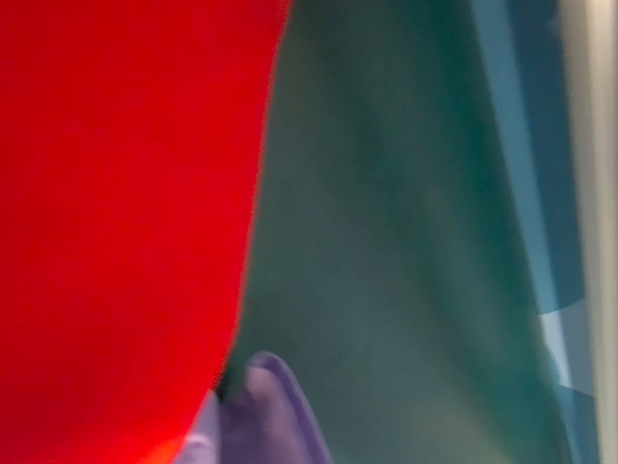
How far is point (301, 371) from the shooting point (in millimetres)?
186

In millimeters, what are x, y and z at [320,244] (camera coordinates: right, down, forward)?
(5, 7, 182)

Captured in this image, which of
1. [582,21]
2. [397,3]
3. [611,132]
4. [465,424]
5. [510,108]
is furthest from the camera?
[465,424]

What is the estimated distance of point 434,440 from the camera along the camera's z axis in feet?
0.90

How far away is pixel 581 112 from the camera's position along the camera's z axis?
0.16 m

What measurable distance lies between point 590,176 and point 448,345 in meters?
0.13

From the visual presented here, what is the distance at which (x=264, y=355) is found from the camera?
17.2 centimetres

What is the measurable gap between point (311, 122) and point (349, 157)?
25mm

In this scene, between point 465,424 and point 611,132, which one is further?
point 465,424

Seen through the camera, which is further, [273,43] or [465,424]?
[465,424]

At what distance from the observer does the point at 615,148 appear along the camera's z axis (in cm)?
17.0

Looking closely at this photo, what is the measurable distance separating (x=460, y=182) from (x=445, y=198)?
1.4 cm

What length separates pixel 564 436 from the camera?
458 mm

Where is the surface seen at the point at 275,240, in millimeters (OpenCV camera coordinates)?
(-14, 5, 167)

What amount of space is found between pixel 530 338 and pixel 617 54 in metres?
0.25

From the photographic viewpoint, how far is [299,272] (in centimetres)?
17.7

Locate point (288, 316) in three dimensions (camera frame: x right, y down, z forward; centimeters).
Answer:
(-0.9, 3.7, 17.7)

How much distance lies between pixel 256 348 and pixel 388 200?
93 millimetres

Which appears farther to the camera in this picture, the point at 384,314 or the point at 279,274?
the point at 384,314

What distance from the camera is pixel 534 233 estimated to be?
29.0 centimetres

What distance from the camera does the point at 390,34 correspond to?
18.9 cm

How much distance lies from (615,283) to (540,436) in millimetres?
282

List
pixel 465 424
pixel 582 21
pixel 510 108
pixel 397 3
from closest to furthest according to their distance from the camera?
pixel 582 21, pixel 397 3, pixel 510 108, pixel 465 424
